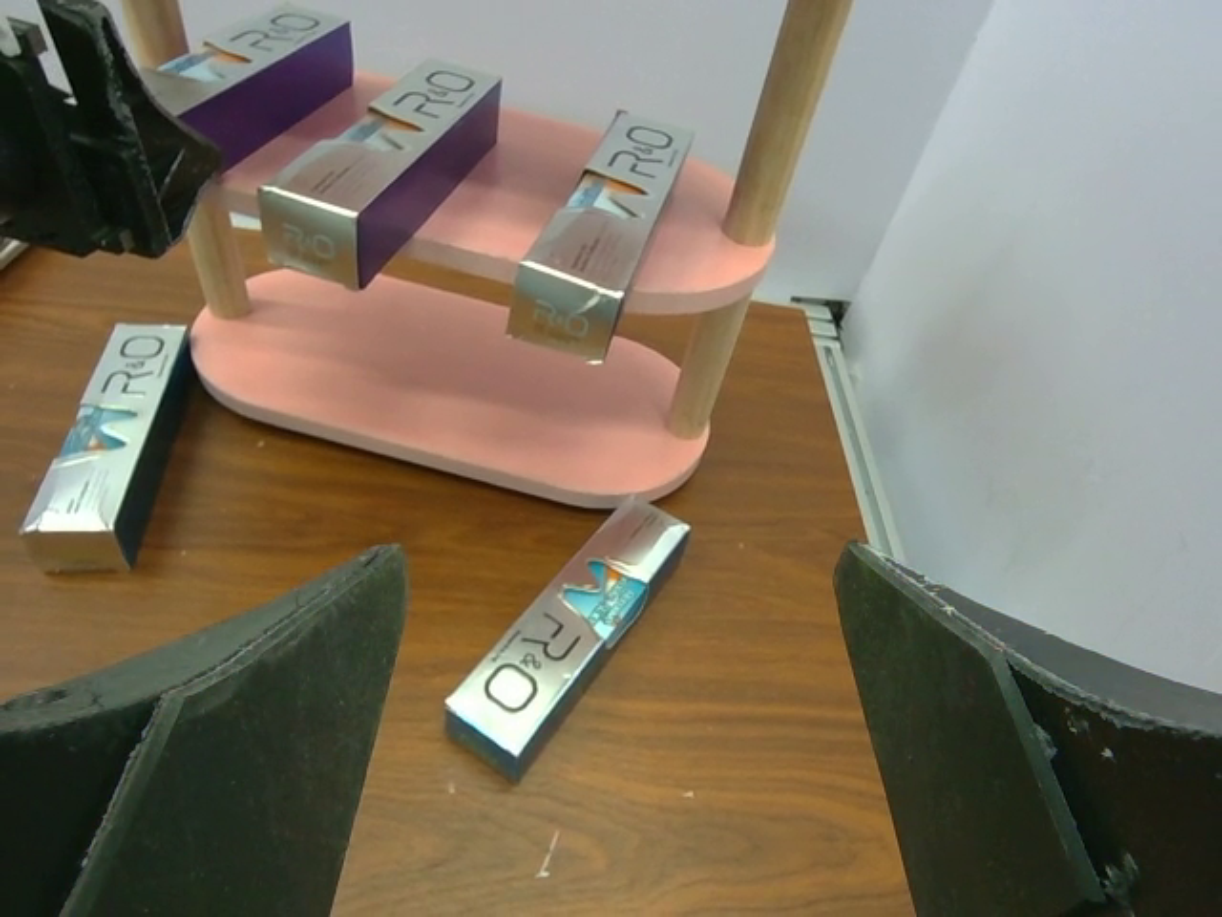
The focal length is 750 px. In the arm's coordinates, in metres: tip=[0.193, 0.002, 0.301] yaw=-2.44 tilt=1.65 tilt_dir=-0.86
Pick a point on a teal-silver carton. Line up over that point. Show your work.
Teal-silver carton: pixel (568, 635)
Spot straight below the gripper: below the picture
Error right in the picture ≈ 0.009 m
Error up in the picture ≈ 0.138 m
Picture right, in the arm's axes = (cos(yaw), sin(yaw)) = (cos(-2.44), sin(-2.44)) = (-0.764, -0.645)
Picture up, in the arm's axes = (-sin(yaw), cos(yaw)) = (0.645, -0.764)
Move = error right * picture right + error up * picture up = 0.009 * (-0.764, -0.645) + 0.138 * (0.645, -0.764) = (0.082, -0.111) m
Target = tip + move = (0.193, 0.002) + (0.082, -0.111) = (0.275, -0.109) m
Distance to move = sqrt(0.082^2 + (-0.111)^2) = 0.138 m
Lined up to begin with (within 0.02 m)? 0.138 >= 0.02, so no
